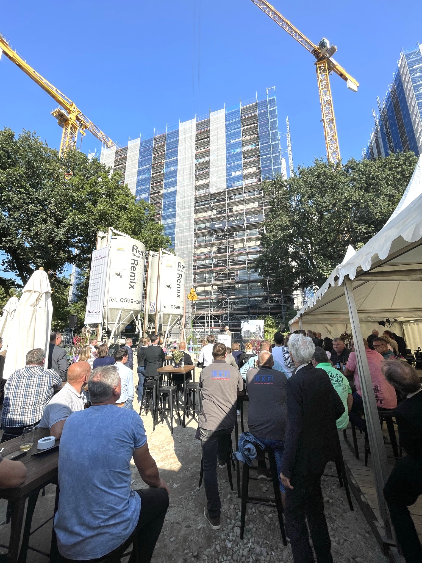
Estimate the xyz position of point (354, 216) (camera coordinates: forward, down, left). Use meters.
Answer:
(17.73, -4.81, -10.64)

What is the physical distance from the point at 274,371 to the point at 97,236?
12699 millimetres

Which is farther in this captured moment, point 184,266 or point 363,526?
point 184,266

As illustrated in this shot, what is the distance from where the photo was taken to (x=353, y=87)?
37219 millimetres

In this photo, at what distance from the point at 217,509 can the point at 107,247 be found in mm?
11544

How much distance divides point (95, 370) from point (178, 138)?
36.8m

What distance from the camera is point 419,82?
23938mm

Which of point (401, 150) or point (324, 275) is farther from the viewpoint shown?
point (401, 150)

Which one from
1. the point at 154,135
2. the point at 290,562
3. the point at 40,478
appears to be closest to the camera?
the point at 40,478

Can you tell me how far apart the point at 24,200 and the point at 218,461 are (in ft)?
56.3

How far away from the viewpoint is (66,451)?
1326 millimetres

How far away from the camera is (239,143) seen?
96.3 ft

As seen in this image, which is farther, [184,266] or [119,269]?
[184,266]

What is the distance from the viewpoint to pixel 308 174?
19.1m

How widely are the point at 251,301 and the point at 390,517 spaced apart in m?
23.6

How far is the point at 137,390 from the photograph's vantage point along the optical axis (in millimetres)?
6289

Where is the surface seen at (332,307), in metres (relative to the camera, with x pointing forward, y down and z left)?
(7.16, 0.78, -3.62)

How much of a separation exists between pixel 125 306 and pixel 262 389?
1067 cm

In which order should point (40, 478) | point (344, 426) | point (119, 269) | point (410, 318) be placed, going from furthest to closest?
point (119, 269), point (410, 318), point (344, 426), point (40, 478)

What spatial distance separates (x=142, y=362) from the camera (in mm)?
6258

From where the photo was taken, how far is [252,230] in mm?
26422

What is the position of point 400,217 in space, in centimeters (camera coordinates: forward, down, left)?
(176, -47, -139)

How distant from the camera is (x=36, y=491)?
1.85 meters
